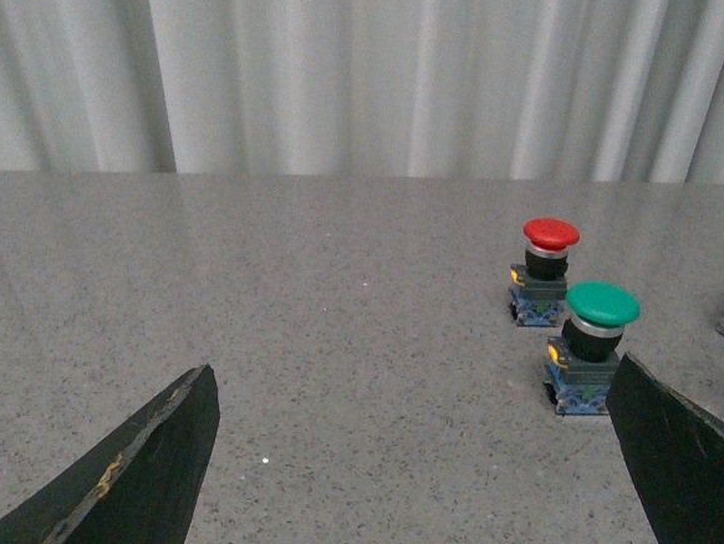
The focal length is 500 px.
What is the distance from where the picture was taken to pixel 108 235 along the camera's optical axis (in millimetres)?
509

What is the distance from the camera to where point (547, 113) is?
25.11 inches

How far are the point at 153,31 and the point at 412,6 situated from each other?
314 millimetres

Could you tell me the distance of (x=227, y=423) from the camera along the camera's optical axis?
0.945 feet

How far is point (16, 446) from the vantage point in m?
0.27

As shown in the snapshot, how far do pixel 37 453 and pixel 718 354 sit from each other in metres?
0.44

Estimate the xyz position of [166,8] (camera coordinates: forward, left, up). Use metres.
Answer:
(0.563, 0.224, 0.302)

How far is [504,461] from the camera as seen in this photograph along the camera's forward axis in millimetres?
267

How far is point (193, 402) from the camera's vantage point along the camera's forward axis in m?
0.09

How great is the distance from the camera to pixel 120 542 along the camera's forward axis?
0.07 m

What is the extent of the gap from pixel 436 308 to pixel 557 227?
0.11 meters

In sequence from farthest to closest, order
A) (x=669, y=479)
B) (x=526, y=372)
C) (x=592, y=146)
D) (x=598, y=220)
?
1. (x=592, y=146)
2. (x=598, y=220)
3. (x=526, y=372)
4. (x=669, y=479)

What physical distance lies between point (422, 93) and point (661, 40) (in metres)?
0.30

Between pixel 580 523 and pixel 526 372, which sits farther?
pixel 526 372

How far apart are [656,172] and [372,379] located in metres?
0.58

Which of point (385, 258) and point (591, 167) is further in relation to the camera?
point (591, 167)

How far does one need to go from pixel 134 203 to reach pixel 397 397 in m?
0.44

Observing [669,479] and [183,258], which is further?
[183,258]

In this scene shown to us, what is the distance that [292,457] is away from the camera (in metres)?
0.27

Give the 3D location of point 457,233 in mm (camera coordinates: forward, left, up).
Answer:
(523, -100, 41)

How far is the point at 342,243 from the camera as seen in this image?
0.50 metres

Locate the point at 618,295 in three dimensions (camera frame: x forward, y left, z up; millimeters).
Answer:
(273, -142, -13)

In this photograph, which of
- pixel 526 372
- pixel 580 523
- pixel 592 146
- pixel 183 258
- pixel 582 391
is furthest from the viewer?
pixel 592 146
